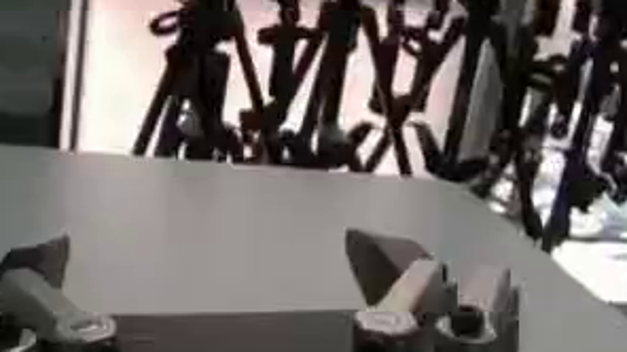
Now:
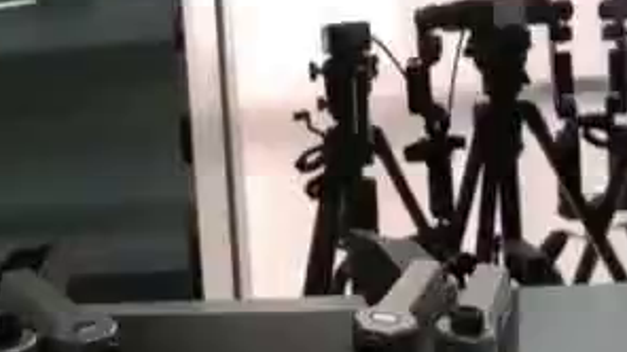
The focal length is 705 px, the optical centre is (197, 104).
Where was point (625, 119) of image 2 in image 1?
[438, 36]
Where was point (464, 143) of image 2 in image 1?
[309, 34]
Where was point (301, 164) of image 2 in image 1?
[154, 26]
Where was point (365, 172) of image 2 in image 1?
[219, 47]
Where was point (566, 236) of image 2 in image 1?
[370, 127]
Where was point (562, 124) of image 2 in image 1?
[388, 30]
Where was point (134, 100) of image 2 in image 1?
out of view
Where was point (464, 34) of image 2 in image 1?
out of view
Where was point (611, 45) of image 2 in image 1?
out of view
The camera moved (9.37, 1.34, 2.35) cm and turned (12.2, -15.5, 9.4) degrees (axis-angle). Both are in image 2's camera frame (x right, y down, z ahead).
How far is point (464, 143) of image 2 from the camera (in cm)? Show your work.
Same point in image 1: (309, 34)
Lens distortion: small
Corrected for the turn = (309, 34) rotated by (-12.2, 15.5, -9.4) degrees = (516, 150)
Parallax in x = 516 - 464 = 52 px
Pixels from centre = 516 - 197 = 319 px
Depth = (focal length * move right - pixels from centre * move ahead) / parallax = (705 * 9.37 - 319 * 2.35) / 52 = (6605.85 - 749.65) / 52 = 5856.2 / 52 = 112.6 cm
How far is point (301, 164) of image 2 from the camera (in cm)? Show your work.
Same point in image 1: (154, 26)
Lens distortion: small
Corrected for the turn = (154, 26) rotated by (-12.2, 15.5, -9.4) degrees = (347, 169)
Parallax in x = 347 - 301 = 46 px
Pixels from centre = 347 - 197 = 150 px
Depth = (focal length * move right - pixels from centre * move ahead) / parallax = (705 * 9.37 - 150 * 2.35) / 46 = (6605.85 - 352.5) / 46 = 6253.35 / 46 = 135.9 cm
